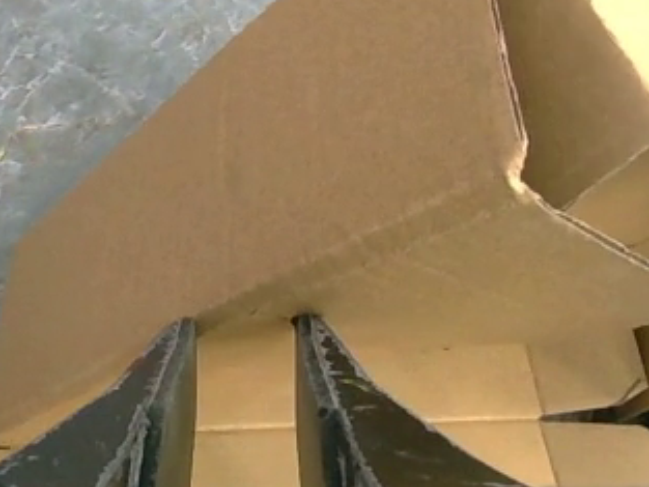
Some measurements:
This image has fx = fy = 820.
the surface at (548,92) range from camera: 0.115 m
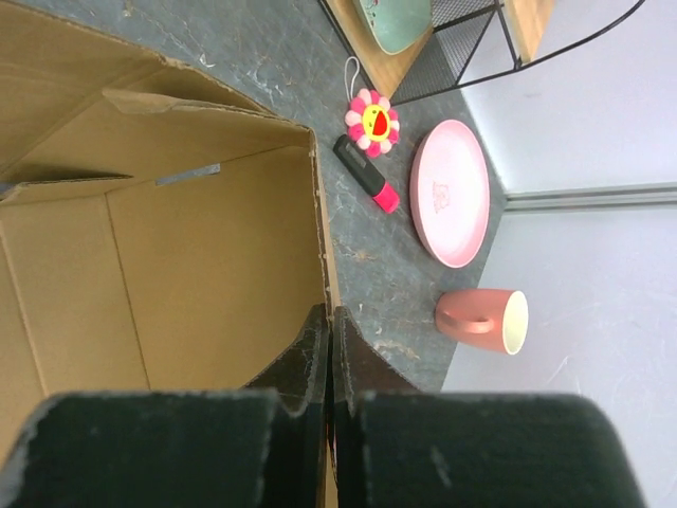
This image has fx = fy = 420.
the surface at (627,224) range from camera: 0.645 m
